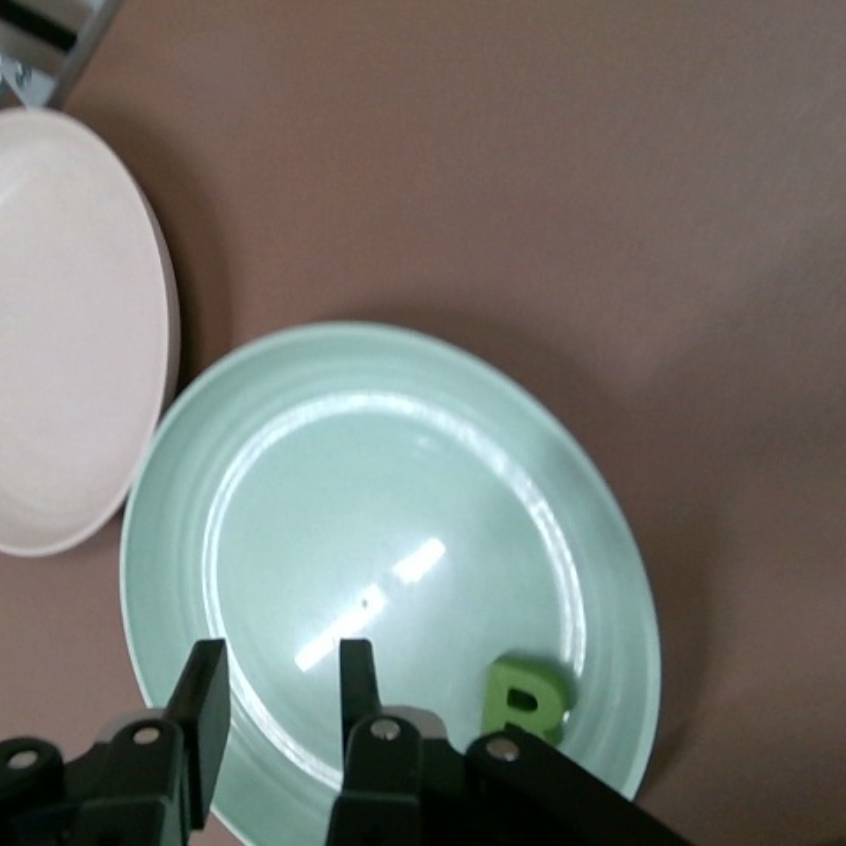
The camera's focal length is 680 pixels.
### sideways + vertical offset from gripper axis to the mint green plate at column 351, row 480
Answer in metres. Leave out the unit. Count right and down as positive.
(0.021, -0.031)

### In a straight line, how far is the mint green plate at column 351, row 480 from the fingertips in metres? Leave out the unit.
0.093

